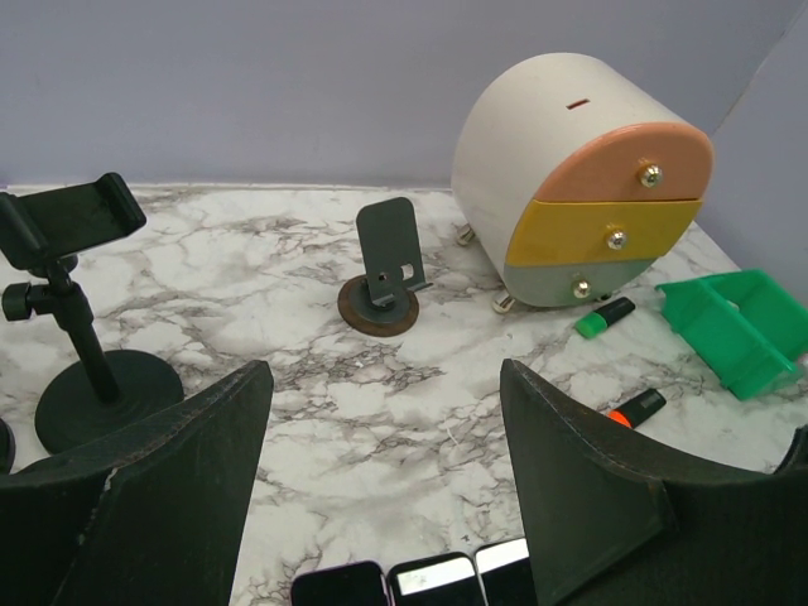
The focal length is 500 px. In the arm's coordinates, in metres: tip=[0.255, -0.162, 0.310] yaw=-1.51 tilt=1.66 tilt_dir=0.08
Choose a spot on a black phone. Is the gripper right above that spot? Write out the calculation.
Black phone: pixel (503, 562)
Where the gripper would land: below the picture
Error right in the picture ≈ 0.147 m
Error up in the picture ≈ 0.043 m
Picture right, in the arm's axes = (cos(yaw), sin(yaw)) = (cos(-1.51), sin(-1.51)) = (0.061, -0.998)
Picture up, in the arm's axes = (-sin(yaw), cos(yaw)) = (0.998, 0.061)
Move = error right × picture right + error up × picture up = 0.147 × (0.061, -0.998) + 0.043 × (0.998, 0.061) = (0.052, -0.144) m
Target = tip + move = (0.255, -0.162) + (0.052, -0.144) = (0.307, -0.306) m
Distance to move = √(0.052² + (-0.144)²) = 0.153 m
Lined up (within 0.02 m)? 0.153 ≥ 0.02, so no
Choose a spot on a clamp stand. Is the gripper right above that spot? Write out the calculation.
Clamp stand: pixel (376, 302)
Where the gripper would land: below the picture
Error right in the picture ≈ 0.026 m
Error up in the picture ≈ 0.272 m
Picture right, in the arm's axes = (cos(yaw), sin(yaw)) = (cos(-1.51), sin(-1.51)) = (0.061, -0.998)
Picture up, in the arm's axes = (-sin(yaw), cos(yaw)) = (0.998, 0.061)
Move = error right × picture right + error up × picture up = 0.026 × (0.061, -0.998) + 0.272 × (0.998, 0.061) = (0.273, -0.009) m
Target = tip + move = (0.255, -0.162) + (0.273, -0.009) = (0.528, -0.171) m
Distance to move = √(0.273² + (-0.009)²) = 0.273 m
Lined up (within 0.02 m)? 0.273 ≥ 0.02, so no
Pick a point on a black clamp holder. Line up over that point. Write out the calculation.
Black clamp holder: pixel (110, 390)
Where the gripper would land: below the picture
Error right in the picture ≈ -0.189 m
Error up in the picture ≈ 0.148 m
Picture right, in the arm's axes = (cos(yaw), sin(yaw)) = (cos(-1.51), sin(-1.51)) = (0.061, -0.998)
Picture up, in the arm's axes = (-sin(yaw), cos(yaw)) = (0.998, 0.061)
Move = error right × picture right + error up × picture up = -0.189 × (0.061, -0.998) + 0.148 × (0.998, 0.061) = (0.136, 0.198) m
Target = tip + move = (0.255, -0.162) + (0.136, 0.198) = (0.391, 0.036) m
Distance to move = √(0.136² + 0.198²) = 0.240 m
Lined up before moving (within 0.02 m)? 0.240 ≥ 0.02, so no
